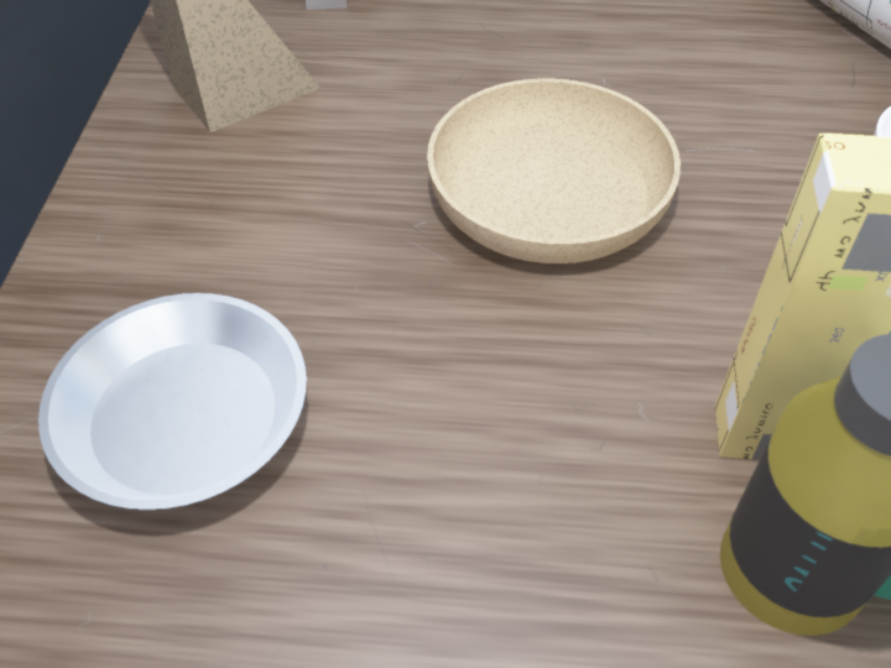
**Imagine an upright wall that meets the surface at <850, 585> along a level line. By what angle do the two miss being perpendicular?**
90 degrees

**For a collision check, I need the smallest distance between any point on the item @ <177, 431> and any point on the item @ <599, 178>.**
9.0 cm

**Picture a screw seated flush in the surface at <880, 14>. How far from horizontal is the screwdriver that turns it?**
8 degrees

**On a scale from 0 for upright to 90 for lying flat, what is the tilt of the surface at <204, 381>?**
90 degrees

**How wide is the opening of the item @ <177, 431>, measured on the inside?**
8.9 cm

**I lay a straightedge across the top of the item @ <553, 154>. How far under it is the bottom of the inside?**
2.0 cm

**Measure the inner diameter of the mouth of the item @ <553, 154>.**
10.7 cm

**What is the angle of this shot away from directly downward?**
39 degrees

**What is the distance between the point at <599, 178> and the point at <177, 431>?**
22.2 cm

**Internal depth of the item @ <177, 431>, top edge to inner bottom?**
1.5 cm

